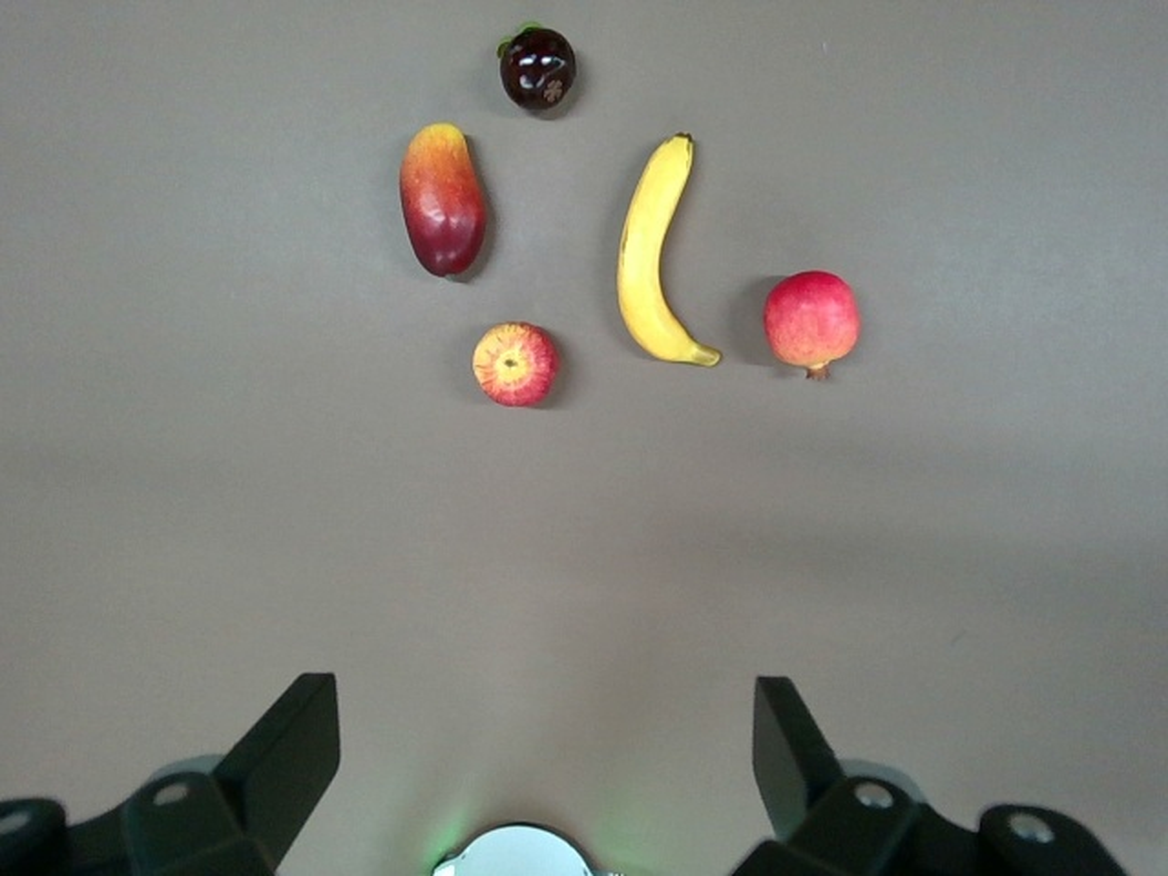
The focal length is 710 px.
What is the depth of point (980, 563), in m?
0.65
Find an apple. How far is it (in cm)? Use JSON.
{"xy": [517, 360], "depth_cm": 57.8}
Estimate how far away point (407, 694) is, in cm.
71.4
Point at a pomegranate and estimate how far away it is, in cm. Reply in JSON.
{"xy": [809, 314], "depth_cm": 55.4}
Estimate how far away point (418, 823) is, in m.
0.74
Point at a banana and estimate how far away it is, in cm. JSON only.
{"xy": [650, 320], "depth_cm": 59.4}
